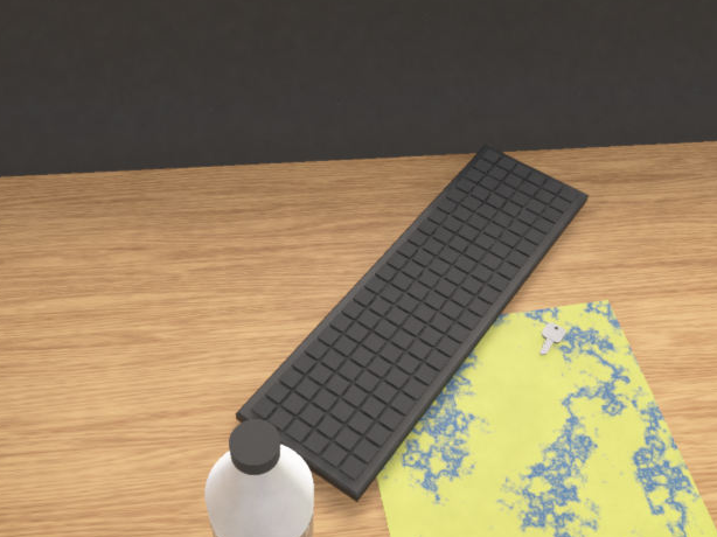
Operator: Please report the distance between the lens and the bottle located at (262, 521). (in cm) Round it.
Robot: Close to 51 centimetres.
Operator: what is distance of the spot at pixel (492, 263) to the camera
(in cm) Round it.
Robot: 85 centimetres from the camera.
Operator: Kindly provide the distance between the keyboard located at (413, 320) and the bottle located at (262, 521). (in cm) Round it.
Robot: Looks like 32 centimetres.
